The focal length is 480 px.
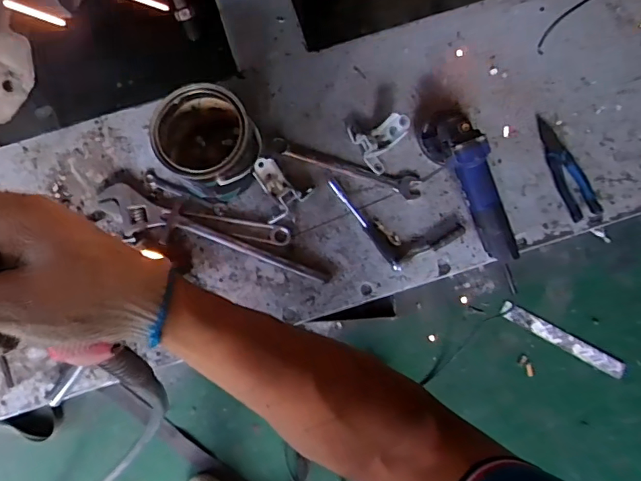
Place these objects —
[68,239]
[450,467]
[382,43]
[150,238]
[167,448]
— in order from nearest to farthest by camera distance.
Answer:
[68,239], [450,467], [150,238], [382,43], [167,448]

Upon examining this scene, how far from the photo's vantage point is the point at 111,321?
0.267 m

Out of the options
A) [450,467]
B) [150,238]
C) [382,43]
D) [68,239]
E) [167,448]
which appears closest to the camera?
[68,239]

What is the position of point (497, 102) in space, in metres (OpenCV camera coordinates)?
(0.344, -0.268, 0.932)

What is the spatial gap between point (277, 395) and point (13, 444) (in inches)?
54.98

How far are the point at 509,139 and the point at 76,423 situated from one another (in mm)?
1330

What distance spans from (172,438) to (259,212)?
30.76 inches

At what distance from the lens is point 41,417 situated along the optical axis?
1.310 meters

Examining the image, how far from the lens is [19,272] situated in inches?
9.45

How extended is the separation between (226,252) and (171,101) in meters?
0.281

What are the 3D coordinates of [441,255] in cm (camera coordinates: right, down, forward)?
(21.9, 2.7, 87.9)

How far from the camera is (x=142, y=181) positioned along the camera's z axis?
90.8 centimetres

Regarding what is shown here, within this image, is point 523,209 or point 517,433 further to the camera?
point 517,433

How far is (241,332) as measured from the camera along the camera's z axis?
301 mm

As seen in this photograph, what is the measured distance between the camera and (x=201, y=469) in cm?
131.4

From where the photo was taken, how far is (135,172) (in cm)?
91.3

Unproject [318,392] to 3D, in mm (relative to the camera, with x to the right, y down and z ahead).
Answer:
(-2, 100, 320)

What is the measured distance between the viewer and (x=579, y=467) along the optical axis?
4.543 ft

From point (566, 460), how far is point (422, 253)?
3.117 ft

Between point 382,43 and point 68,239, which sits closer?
point 68,239

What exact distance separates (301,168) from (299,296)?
24.2 centimetres

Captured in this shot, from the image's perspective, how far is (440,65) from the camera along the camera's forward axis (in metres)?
0.945

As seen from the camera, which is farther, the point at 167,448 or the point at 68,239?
the point at 167,448
